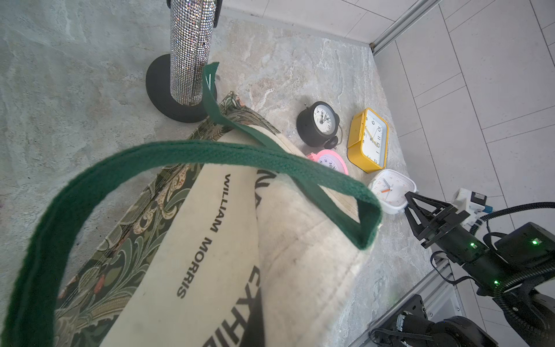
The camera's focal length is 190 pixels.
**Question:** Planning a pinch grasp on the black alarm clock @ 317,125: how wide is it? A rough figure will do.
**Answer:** 0.10 m

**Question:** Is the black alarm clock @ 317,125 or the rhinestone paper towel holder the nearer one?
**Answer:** the rhinestone paper towel holder

